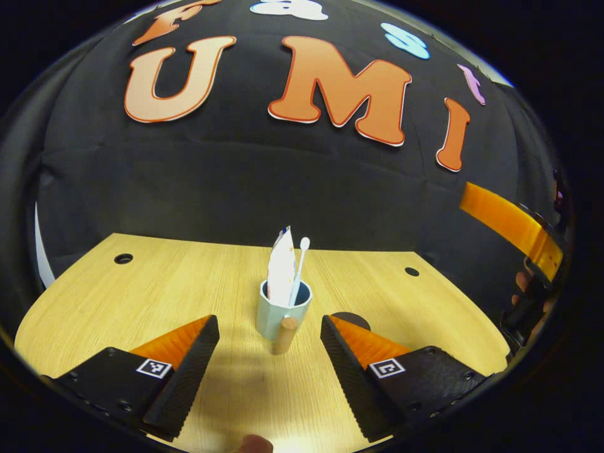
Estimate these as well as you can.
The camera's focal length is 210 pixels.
[INFO] the cup at (279,313) or the table at (170,282) farther away: table
[INFO] the surface at (306,340)/the surface at (260,246) closer to camera: surface at (306,340)
[INFO] d(the table at (170,282), the cup at (279,313)) (metres): 0.262
[INFO] measured depth of the surface at (432,287) (metres): 0.480
[INFO] camera proximity the surface at (139,277) vs the surface at (309,158): surface at (139,277)
[INFO] the surface at (275,185) z-depth (metres): 0.474
